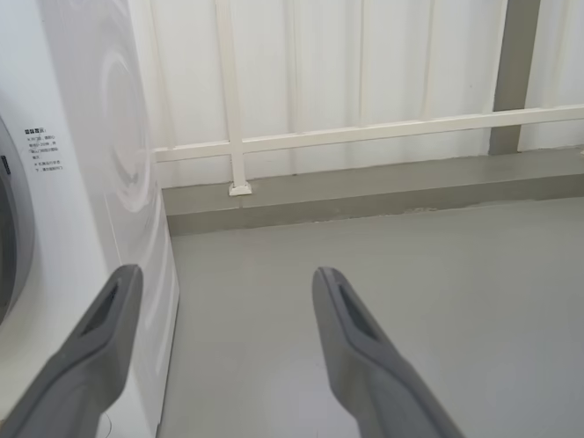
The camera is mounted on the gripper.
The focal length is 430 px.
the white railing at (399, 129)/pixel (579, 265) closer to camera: pixel (579, 265)
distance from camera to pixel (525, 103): 137 cm
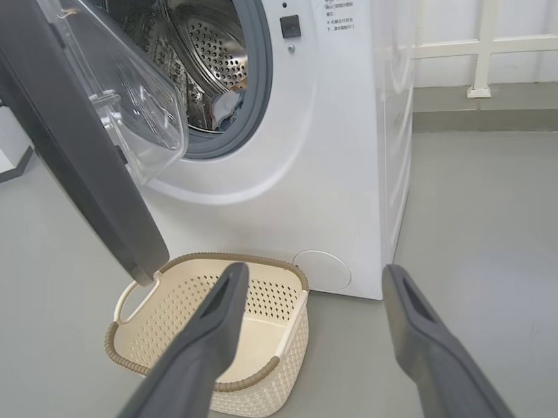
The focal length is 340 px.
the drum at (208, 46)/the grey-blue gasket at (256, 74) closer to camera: the grey-blue gasket
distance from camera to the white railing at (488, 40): 89 cm
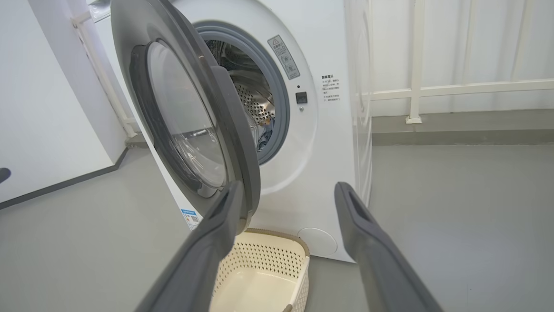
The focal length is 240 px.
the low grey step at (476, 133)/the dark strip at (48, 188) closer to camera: the low grey step
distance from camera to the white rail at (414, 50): 94 cm
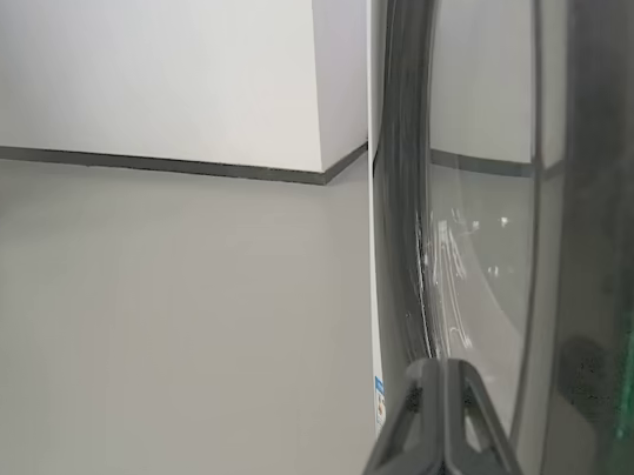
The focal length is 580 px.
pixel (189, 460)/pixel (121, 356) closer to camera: pixel (189, 460)
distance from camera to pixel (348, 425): 78 cm
